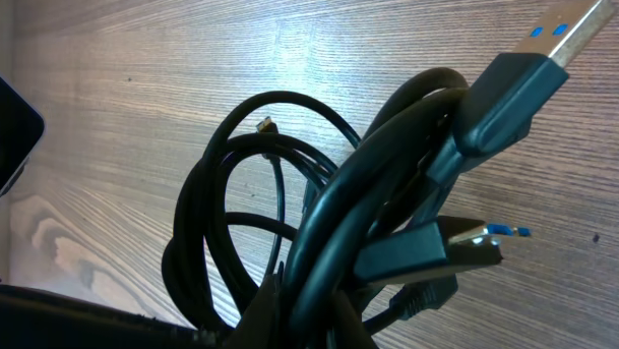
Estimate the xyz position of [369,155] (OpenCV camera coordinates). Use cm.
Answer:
(1.1, -0.4, 6.3)

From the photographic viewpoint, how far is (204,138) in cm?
33.6

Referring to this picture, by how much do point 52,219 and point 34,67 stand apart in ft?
0.86

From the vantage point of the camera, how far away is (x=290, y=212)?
285mm

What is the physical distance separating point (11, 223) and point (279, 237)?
2.194ft

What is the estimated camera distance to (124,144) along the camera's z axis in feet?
1.36

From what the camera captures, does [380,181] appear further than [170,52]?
No

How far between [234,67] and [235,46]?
0.02m

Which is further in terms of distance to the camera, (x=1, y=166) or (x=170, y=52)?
(x=170, y=52)

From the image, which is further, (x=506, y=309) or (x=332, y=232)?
(x=506, y=309)

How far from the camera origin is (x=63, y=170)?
0.51 m

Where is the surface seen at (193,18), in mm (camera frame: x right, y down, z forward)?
(-121, -162, 339)

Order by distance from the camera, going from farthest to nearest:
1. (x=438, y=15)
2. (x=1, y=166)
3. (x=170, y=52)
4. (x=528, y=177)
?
(x=170, y=52)
(x=438, y=15)
(x=528, y=177)
(x=1, y=166)

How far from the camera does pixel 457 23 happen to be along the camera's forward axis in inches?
8.28

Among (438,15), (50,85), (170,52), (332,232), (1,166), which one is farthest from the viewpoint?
(50,85)

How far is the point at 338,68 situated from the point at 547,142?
0.15 m

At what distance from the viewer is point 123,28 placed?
409 mm

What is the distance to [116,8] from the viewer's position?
0.41m

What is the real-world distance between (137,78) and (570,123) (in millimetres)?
423

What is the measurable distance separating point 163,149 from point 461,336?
0.34m

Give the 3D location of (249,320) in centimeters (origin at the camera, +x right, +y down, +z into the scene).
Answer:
(-1.2, 3.0, 6.7)

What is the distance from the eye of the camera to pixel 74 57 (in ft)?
1.57

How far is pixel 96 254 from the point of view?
1.530ft
